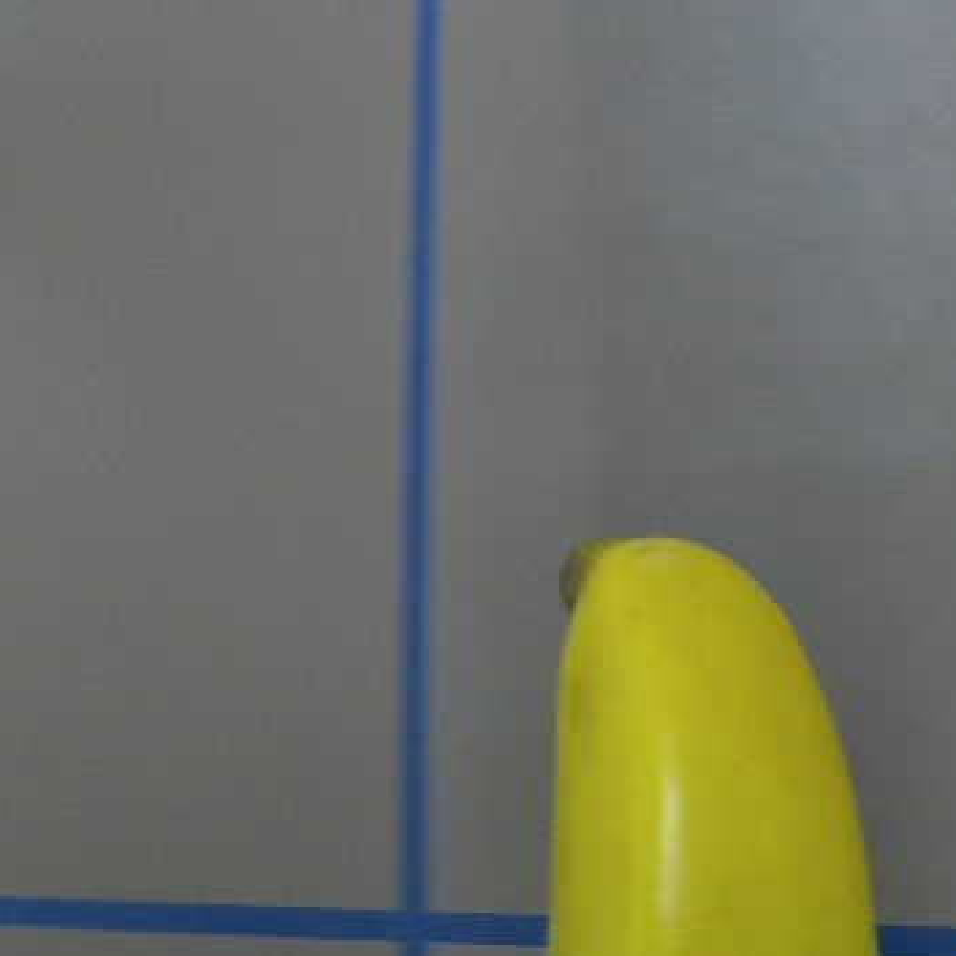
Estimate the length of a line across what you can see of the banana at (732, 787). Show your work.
Physical size ≈ 3.8 cm
Endpoints: (558, 787), (851, 787)
Size in pixels = 851 - 558 = 293 px
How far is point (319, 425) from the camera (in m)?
0.493
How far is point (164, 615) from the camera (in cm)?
49.0
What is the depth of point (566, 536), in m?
0.456
